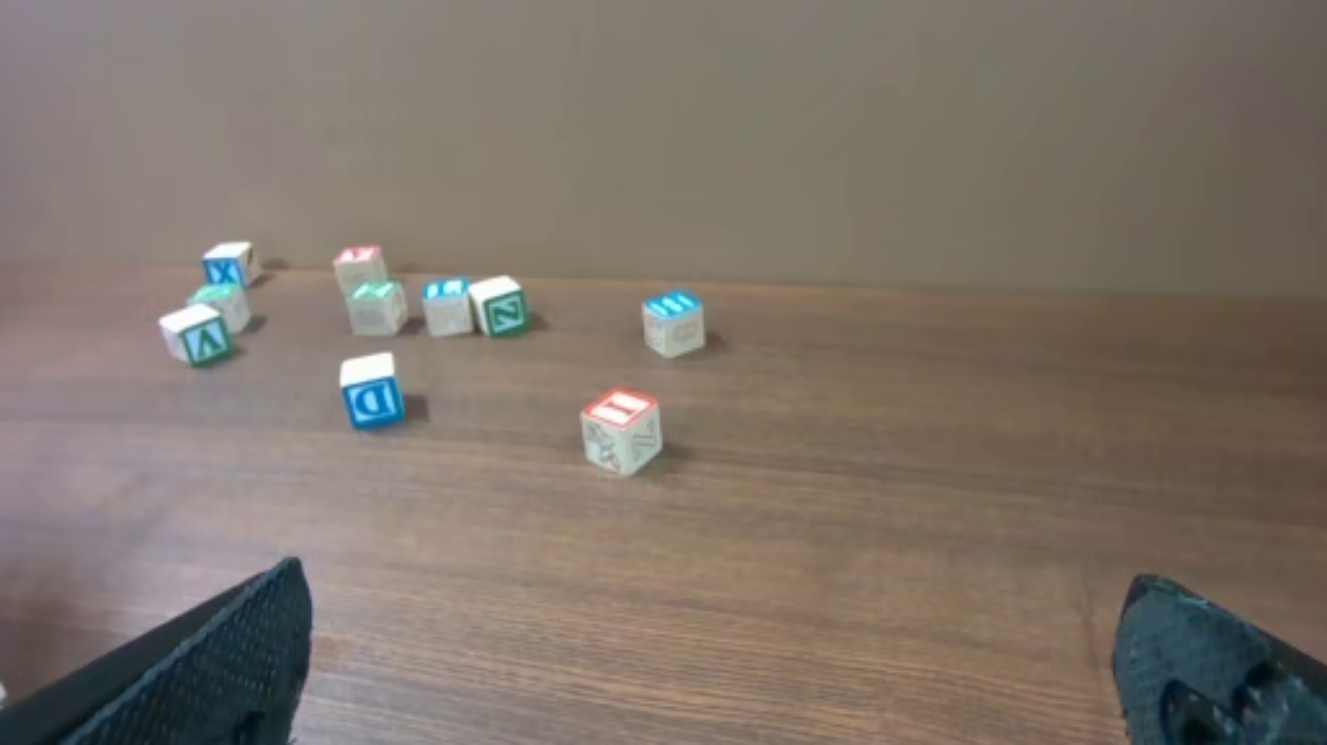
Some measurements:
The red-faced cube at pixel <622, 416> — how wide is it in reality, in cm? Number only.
4.0
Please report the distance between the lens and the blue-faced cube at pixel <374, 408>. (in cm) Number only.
48.5
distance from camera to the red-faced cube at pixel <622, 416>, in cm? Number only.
42.8
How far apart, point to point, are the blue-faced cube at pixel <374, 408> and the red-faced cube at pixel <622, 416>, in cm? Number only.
16.1
